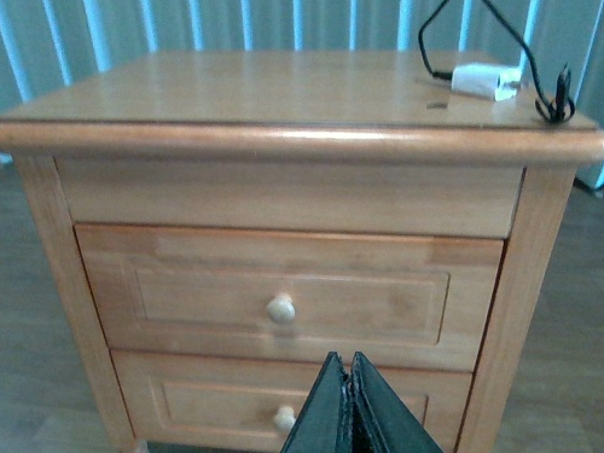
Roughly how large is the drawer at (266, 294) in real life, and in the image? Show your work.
Real span ≈ 36.8 cm
Edge pixels: (90, 286), (488, 306)
Span in the image = √((488 - 90)² + (306 - 286)²) = 399 px
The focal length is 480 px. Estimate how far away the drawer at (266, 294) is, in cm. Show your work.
Depth = focal length × real span / span in the image = 480 × 36.8 / 399 = 44.3 cm
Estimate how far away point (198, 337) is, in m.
0.481
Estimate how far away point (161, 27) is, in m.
1.321
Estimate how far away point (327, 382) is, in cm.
8.7
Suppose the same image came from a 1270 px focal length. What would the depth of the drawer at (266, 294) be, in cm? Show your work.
Depth = focal length × real span / span in the image = 1270 × 36.8 / 399 = 117.1 cm
